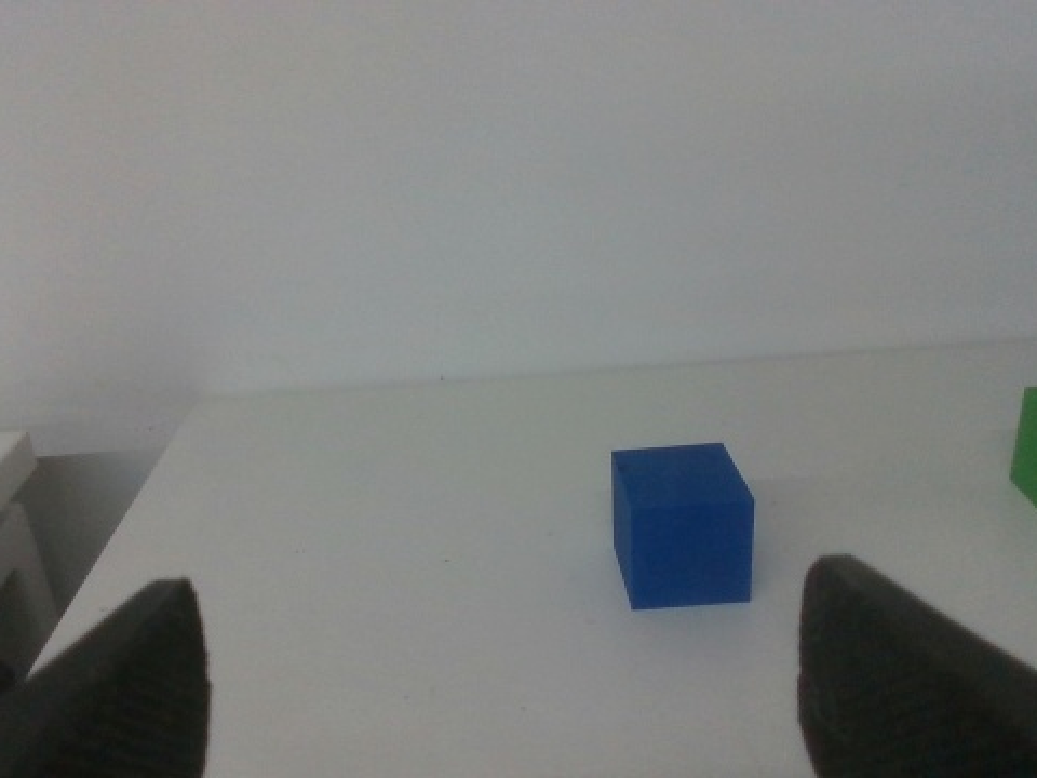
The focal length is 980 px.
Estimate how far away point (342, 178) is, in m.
0.609
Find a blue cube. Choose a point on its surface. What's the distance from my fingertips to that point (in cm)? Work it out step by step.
Where the fingertips would meet: at (511, 644), depth ~ 11.9 cm
Blue cube: at (683, 498), depth ~ 40.7 cm
Forward = object depth - fingertip depth = 40.7 - 11.9 = 28.8 cm
Right of the fingertips ~ 8.1 cm
Down from the fingertips ~ 1.4 cm
Straight-line distance = sqrt(forward**2 + right**2 + down**2) = sqrt(28.8**2 + 8.1**2 + 1.4**2) = 30.0 cm
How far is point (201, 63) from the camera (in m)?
0.580
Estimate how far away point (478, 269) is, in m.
0.633
